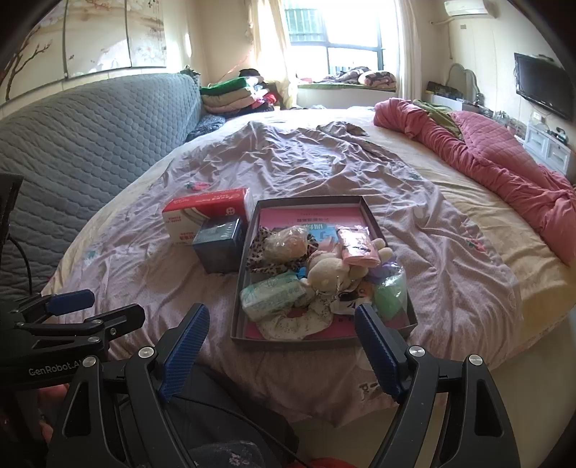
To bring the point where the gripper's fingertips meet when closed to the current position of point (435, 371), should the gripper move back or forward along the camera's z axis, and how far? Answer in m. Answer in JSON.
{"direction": "back", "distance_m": 0.071}

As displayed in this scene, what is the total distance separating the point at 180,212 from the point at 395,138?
3.295 feet

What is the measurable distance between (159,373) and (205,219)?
35.5cm

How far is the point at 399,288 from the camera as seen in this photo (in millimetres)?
235

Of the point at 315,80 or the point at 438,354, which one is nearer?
the point at 438,354

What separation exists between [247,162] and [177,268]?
46.1 cm

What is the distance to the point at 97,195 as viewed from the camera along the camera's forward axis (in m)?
0.61

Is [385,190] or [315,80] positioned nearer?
[385,190]

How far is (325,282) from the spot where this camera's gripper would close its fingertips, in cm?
11.6

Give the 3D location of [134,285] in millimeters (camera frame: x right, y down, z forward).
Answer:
(-277, 72, 342)

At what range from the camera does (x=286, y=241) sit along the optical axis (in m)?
0.28

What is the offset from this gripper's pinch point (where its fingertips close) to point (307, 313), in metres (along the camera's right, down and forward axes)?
(0.028, 0.046, 0.137)

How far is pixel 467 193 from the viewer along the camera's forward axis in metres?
0.49

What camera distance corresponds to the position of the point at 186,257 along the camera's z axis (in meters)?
0.40

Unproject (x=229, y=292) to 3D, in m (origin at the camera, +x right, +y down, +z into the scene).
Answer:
(-0.083, 0.070, 0.330)

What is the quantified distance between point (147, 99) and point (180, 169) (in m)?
0.70

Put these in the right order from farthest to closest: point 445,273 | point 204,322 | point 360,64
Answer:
point 360,64 → point 445,273 → point 204,322

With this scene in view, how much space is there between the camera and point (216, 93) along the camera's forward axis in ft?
5.19

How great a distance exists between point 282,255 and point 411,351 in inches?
8.66

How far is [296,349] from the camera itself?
24.7cm

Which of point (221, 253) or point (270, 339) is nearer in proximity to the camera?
point (270, 339)

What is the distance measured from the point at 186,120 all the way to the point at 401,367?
1.69 metres

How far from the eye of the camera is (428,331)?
9.23 inches

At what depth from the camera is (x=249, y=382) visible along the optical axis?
241 millimetres

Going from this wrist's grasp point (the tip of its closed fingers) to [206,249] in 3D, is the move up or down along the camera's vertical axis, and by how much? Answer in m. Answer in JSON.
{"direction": "up", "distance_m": 0.032}

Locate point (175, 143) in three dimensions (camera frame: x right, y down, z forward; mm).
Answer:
(-680, -652, 1175)

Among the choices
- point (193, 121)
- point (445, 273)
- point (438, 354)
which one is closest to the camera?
point (438, 354)
